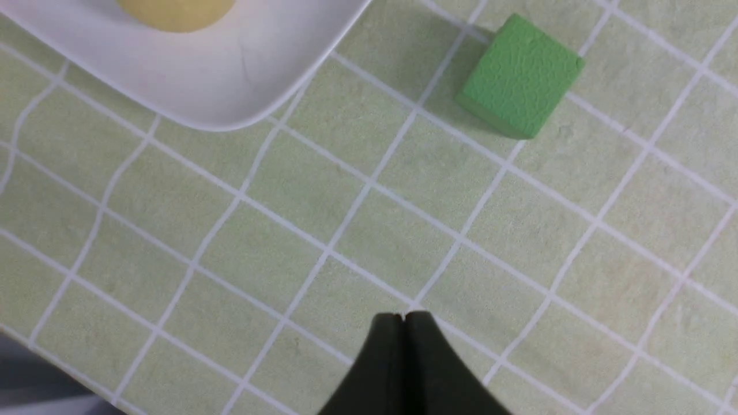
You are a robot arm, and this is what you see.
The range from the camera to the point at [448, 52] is 24 cm.
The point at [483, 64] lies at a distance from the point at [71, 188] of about 20 cm.
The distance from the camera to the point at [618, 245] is 25 cm.
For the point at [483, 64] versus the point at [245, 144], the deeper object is the point at [245, 144].
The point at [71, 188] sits 25 cm from the camera.
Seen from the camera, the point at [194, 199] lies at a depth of 25 cm.
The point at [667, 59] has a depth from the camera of 24 cm.
